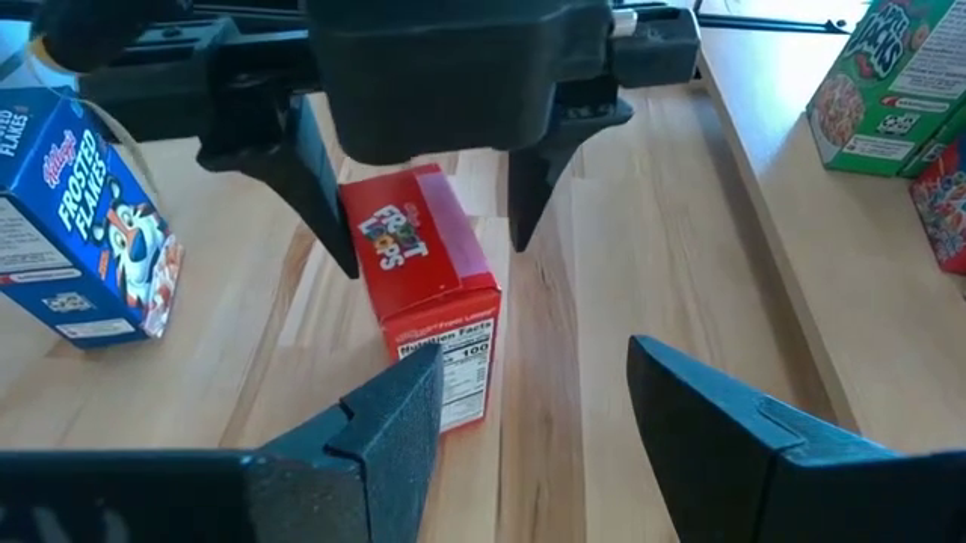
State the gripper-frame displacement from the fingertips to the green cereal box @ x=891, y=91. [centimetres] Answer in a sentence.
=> The fingertips need to go 21.8 centimeters to the right, 5.5 centimeters up and 20.2 centimeters forward.
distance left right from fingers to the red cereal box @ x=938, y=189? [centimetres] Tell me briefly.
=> For the red cereal box @ x=938, y=189: 25.3 centimeters to the right.
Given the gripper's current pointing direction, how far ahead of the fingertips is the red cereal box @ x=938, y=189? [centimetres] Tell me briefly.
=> About 19.1 centimeters.
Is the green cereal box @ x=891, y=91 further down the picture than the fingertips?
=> No.
